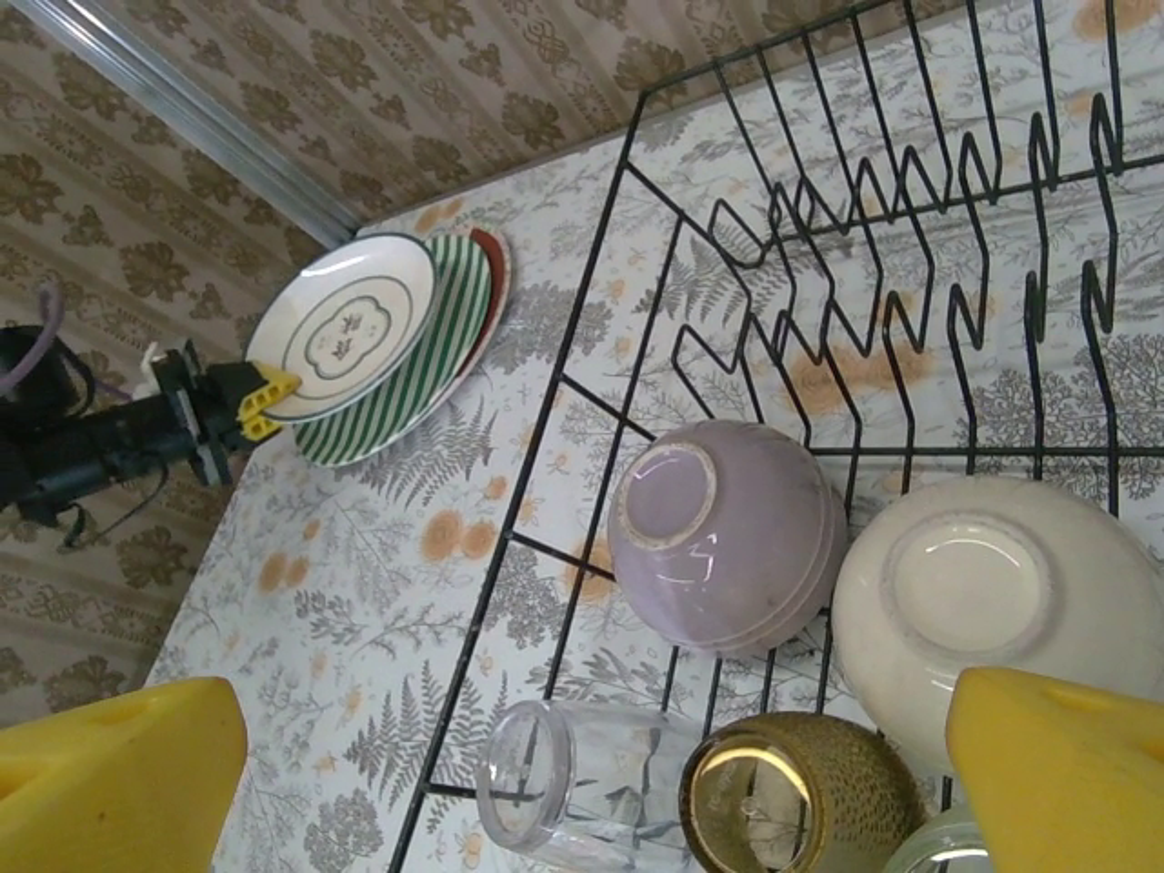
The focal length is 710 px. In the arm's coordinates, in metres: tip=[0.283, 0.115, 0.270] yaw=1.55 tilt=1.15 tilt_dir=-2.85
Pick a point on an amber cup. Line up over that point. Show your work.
Amber cup: pixel (802, 793)
Where the gripper would land: (978, 850)
Gap right in the picture: about -0.026 m
Gap up in the picture: about 0.010 m
Picture right, in the arm's axes = (cos(yaw), sin(yaw)) = (cos(1.55), sin(1.55)) = (0.021, 1.000)
Picture up, in the arm's axes = (-sin(yaw), cos(yaw)) = (-1.000, 0.021)
Move = gap right * picture right + gap up * picture up = -0.026 * (0.021, 1.000) + 0.010 * (-1.000, 0.021) = (-0.011, -0.026) m
Goal = tip + move = (0.283, 0.115) + (-0.011, -0.026) = (0.272, 0.089) m
Length of the move = sqrt((-0.011)^2 + (-0.026)^2) = 0.028 m
Lined up before the move (within 0.02 m)? 0.028 >= 0.02, so no
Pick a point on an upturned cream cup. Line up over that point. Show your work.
Upturned cream cup: pixel (973, 593)
Where the gripper would land: (978, 850)
Gap right in the picture: about 0.036 m
Gap up in the picture: about 0.064 m
Picture right, in the arm's axes = (cos(yaw), sin(yaw)) = (cos(1.55), sin(1.55)) = (0.021, 1.000)
Picture up, in the arm's axes = (-sin(yaw), cos(yaw)) = (-1.000, 0.021)
Move = gap right * picture right + gap up * picture up = 0.036 * (0.021, 1.000) + 0.064 * (-1.000, 0.021) = (-0.063, 0.037) m
Goal = tip + move = (0.283, 0.115) + (-0.063, 0.037) = (0.220, 0.152) m
Length of the move = sqrt((-0.063)^2 + 0.037^2) = 0.073 m
Lined up before the move (within 0.02 m)? 0.073 >= 0.02, so no
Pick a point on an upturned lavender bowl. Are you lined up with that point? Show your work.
Upturned lavender bowl: pixel (726, 537)
Where the gripper would land: (978, 850)
Gap right in the picture: about -0.046 m
Gap up in the picture: about 0.110 m
Picture right, in the arm's axes = (cos(yaw), sin(yaw)) = (cos(1.55), sin(1.55)) = (0.021, 1.000)
Picture up, in the arm's axes = (-sin(yaw), cos(yaw)) = (-1.000, 0.021)
Move = gap right * picture right + gap up * picture up = -0.046 * (0.021, 1.000) + 0.110 * (-1.000, 0.021) = (-0.111, -0.044) m
Goal = tip + move = (0.283, 0.115) + (-0.111, -0.044) = (0.172, 0.071) m
Length of the move = sqrt((-0.111)^2 + (-0.044)^2) = 0.119 m
Lined up (within 0.02 m)? 0.119 >= 0.02, so no
